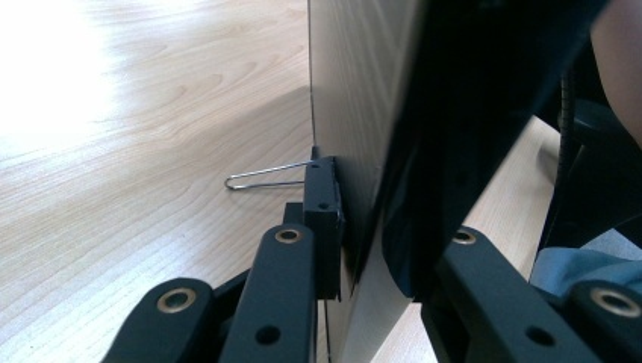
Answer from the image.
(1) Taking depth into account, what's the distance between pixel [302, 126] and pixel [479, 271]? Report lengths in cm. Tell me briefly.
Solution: approx 27.5 cm
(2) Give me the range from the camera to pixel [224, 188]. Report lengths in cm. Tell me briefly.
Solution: Looks like 25.4 cm.
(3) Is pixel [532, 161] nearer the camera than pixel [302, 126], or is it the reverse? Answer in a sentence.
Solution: The closer one is pixel [302, 126].
